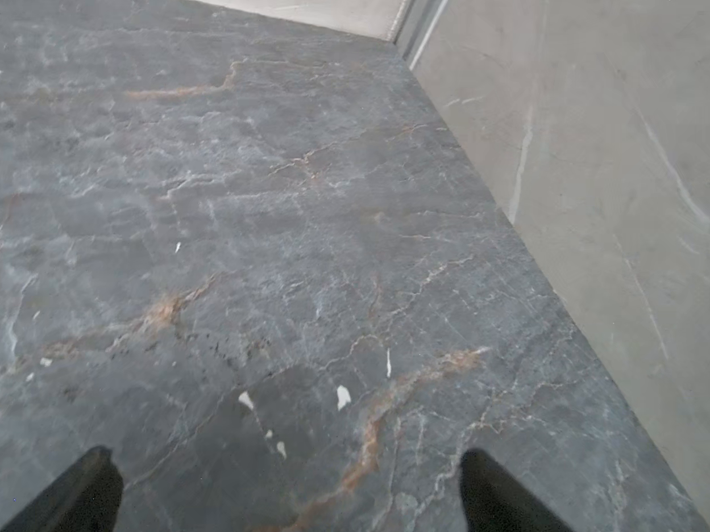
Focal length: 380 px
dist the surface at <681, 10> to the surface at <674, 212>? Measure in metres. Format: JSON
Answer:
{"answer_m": 0.125}
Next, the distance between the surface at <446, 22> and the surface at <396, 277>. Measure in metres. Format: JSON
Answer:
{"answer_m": 0.360}
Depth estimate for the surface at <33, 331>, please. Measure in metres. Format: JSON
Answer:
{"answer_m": 0.146}
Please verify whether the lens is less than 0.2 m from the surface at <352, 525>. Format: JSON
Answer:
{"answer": true}
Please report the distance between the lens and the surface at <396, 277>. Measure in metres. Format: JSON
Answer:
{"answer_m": 0.251}
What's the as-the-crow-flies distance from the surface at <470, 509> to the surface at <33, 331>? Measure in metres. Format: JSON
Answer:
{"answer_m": 0.174}
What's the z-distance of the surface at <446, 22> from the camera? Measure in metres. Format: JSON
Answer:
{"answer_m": 0.465}
